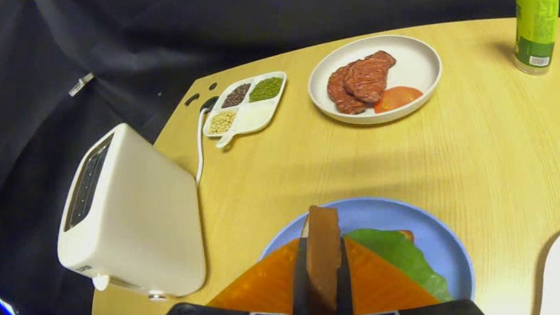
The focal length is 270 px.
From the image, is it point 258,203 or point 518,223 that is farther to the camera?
point 258,203

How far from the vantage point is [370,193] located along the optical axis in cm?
28.2

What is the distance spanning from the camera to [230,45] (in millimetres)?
649

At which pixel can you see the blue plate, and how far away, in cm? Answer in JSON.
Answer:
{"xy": [454, 258], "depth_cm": 17.8}

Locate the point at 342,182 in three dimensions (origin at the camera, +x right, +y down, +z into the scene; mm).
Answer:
(72, 34, 309)

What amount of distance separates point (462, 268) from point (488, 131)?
0.188 m

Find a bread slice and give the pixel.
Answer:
[323, 254]

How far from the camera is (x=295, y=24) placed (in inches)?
21.38

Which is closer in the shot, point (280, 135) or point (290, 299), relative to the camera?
point (290, 299)

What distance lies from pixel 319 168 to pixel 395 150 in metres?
0.098

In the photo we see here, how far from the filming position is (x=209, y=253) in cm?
33.5

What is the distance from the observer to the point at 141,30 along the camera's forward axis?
0.652 meters

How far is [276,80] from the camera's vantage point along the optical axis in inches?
19.52

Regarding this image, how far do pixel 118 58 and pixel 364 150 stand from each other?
0.888 metres

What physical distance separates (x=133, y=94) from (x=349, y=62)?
825 mm

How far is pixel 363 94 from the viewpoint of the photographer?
0.339 meters

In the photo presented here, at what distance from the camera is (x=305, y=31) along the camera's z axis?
0.556 m

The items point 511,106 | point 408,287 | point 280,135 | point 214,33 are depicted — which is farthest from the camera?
point 214,33

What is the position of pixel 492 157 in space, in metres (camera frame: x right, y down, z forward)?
(0.227, 0.005, 0.225)
